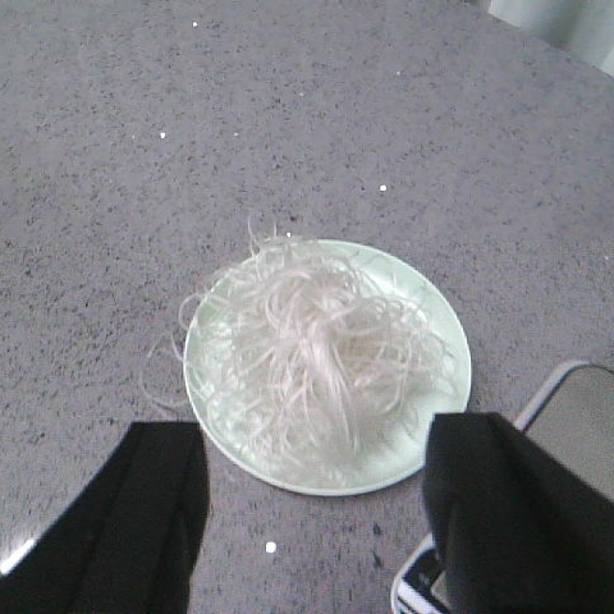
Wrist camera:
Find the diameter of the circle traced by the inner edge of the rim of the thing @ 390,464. 6.8 in
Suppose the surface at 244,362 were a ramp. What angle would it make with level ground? 70 degrees
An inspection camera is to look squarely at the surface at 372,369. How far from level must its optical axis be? 51 degrees
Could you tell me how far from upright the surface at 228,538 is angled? 90 degrees
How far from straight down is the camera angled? 32 degrees
